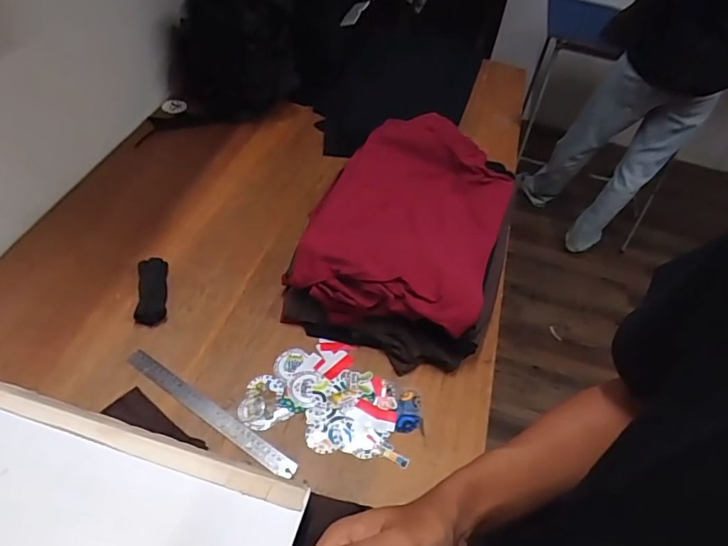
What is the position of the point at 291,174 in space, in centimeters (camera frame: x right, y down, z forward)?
(-16.3, -22.3, 113.7)

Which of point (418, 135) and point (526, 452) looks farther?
point (418, 135)

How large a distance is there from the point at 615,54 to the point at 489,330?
1.570 m

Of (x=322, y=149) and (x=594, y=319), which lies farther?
(x=594, y=319)

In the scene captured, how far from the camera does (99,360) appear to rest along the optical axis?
2.578 ft

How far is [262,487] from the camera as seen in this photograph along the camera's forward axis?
53.5 centimetres

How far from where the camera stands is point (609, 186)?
2.004m

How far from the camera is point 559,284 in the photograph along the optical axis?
82.17 inches

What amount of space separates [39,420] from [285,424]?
0.319 meters

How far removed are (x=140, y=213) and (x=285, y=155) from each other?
1.100ft

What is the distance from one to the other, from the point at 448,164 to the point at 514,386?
0.966 m

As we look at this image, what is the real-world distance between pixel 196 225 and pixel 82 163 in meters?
0.254

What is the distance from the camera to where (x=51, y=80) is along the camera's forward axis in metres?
0.923

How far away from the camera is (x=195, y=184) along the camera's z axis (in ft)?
3.468

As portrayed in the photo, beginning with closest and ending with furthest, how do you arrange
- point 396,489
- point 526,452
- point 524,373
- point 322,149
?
point 526,452, point 396,489, point 322,149, point 524,373

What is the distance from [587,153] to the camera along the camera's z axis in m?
2.103

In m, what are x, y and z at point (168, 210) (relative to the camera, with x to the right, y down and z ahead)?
(-0.390, -0.124, 1.012)

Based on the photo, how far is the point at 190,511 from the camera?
50.7 cm

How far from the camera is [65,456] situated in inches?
20.82

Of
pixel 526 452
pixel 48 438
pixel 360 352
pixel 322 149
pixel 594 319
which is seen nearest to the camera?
pixel 526 452

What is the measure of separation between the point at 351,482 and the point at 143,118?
0.942m

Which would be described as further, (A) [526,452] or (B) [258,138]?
(B) [258,138]

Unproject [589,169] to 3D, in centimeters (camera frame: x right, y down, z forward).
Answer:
(106.4, -48.6, 229.3)
